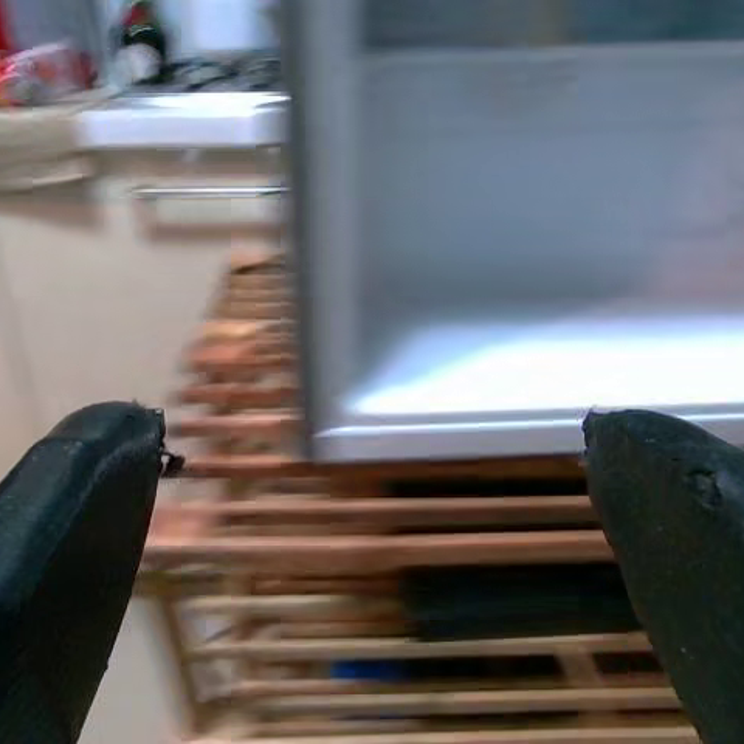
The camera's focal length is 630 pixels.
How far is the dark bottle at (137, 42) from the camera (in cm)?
104.1
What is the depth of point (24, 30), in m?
0.933
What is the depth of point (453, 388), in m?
0.383
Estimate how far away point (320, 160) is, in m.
0.295
